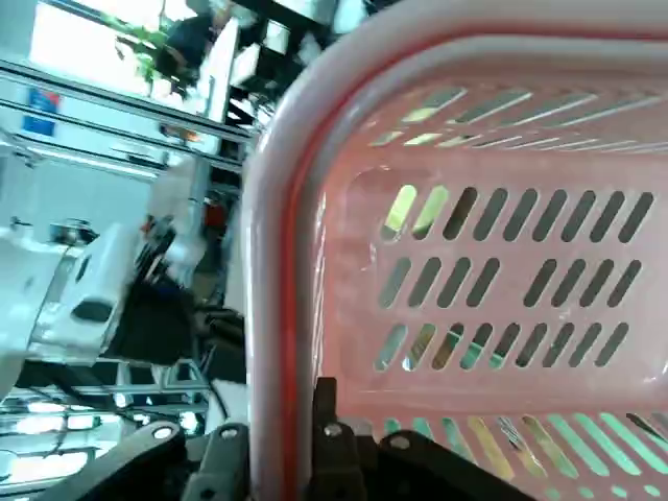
[INFO] pixel (308, 181)-pixel (577, 422) closer to camera: pixel (308, 181)
[INFO] line length pixel (308, 181) to pixel (577, 422): 24.2 cm
[INFO] 3D distance between pixel (609, 28) and pixel (549, 314): 19.8 cm
[INFO] more distant of pixel (609, 28) / pixel (372, 347): pixel (372, 347)
[INFO] pixel (299, 434) z distance from camera: 8.9 cm
